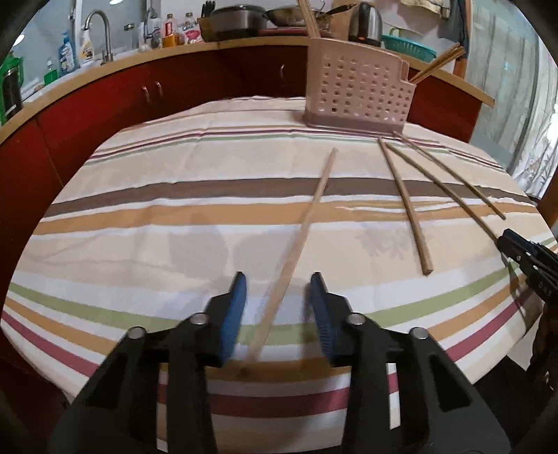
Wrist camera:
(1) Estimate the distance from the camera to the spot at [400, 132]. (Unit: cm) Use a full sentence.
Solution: The depth of the spot at [400, 132] is 32.3 centimetres.
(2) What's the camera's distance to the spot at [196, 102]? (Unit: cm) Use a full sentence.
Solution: The picture puts the spot at [196, 102] at a depth of 75.6 centimetres.
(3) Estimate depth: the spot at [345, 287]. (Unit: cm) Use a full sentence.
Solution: From the lens, the spot at [345, 287] is about 13.2 centimetres away.
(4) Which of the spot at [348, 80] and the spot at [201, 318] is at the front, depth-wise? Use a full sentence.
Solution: From the camera's viewpoint, the closer of the spot at [348, 80] and the spot at [201, 318] is the spot at [201, 318].
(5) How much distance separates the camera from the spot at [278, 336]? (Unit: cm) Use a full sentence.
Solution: The spot at [278, 336] lies at roughly 10.9 centimetres from the camera.
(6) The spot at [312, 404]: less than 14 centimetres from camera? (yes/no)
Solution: Yes
